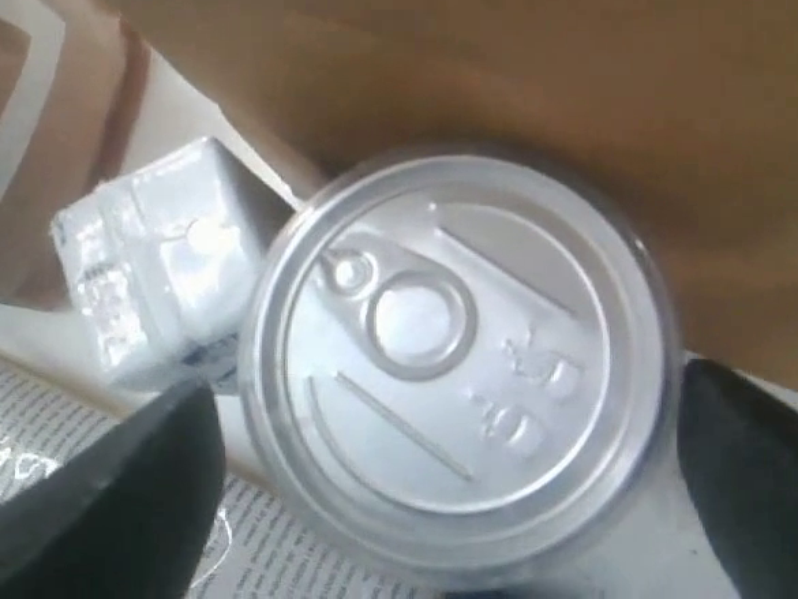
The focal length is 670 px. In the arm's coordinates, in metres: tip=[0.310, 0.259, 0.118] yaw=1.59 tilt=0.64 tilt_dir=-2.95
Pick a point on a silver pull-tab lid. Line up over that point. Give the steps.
Silver pull-tab lid: at (450, 367)
Going straight down, the gripper lands at: (443, 432)
Offset right in the picture ≈ 0.002 m
Offset up in the picture ≈ 0.010 m
Picture right, in the arm's axes = (cos(yaw), sin(yaw)) = (cos(1.59), sin(1.59)) = (-0.019, 1.000)
Picture up, in the arm's axes = (-sin(yaw), cos(yaw)) = (-1.000, -0.019)
Move = offset right × picture right + offset up × picture up = 0.002 × (-0.019, 1.000) + 0.010 × (-1.000, -0.019) = (-0.010, 0.002) m
Goal = tip + move = (0.310, 0.259) + (-0.010, 0.002) = (0.300, 0.261) m
Distance to move = √((-0.010)² + 0.002²) = 0.010 m
Already lined up (within 0.02 m)? 0.010 < 0.02, so yes
